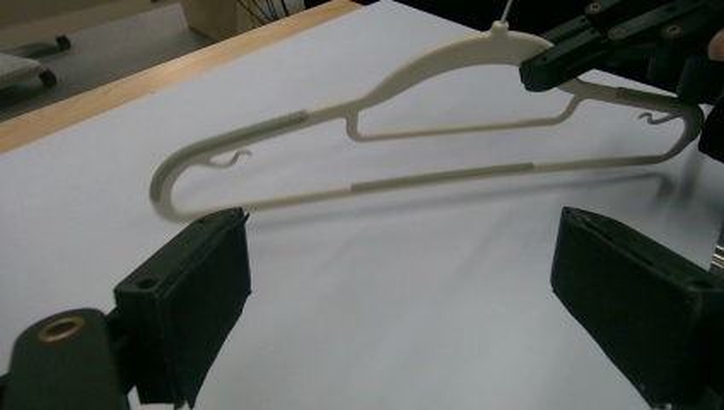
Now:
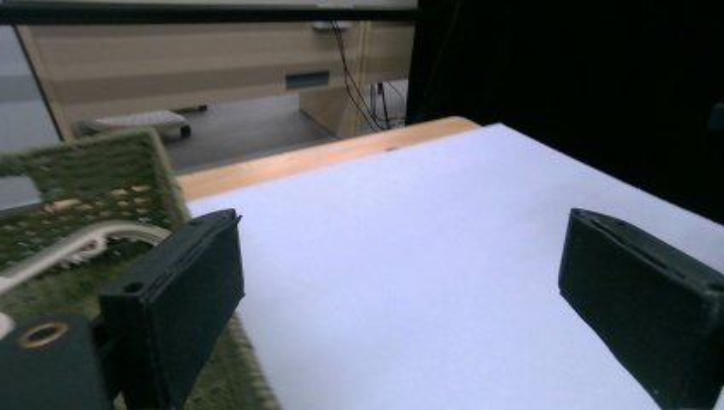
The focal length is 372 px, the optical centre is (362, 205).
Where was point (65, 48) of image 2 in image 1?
out of view
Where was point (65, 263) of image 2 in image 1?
out of view
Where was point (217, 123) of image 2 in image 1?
[89, 62]
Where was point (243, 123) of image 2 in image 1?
[122, 56]
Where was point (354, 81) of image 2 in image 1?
out of view
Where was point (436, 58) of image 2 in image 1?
out of view
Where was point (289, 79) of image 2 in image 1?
out of view
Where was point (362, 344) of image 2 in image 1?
hidden
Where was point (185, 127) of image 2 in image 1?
[44, 73]
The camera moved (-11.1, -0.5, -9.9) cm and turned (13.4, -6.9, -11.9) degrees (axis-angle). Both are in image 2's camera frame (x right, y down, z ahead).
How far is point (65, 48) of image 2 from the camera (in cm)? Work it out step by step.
In image 1: out of view, so can't triangulate
Depth by eye ≈ 110.1 cm
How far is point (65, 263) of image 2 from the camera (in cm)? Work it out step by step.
In image 1: out of view, so can't triangulate
Depth by eye ≈ 32.9 cm
